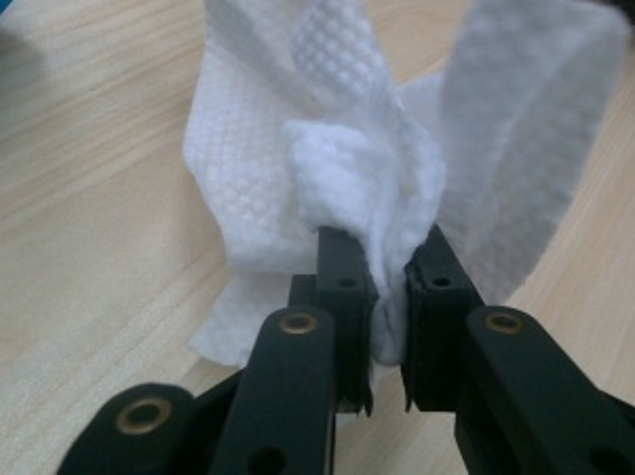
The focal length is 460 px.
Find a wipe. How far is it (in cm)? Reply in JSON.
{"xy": [319, 146], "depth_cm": 10.0}
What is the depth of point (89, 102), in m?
0.143
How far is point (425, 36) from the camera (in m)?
0.209
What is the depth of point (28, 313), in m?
0.111
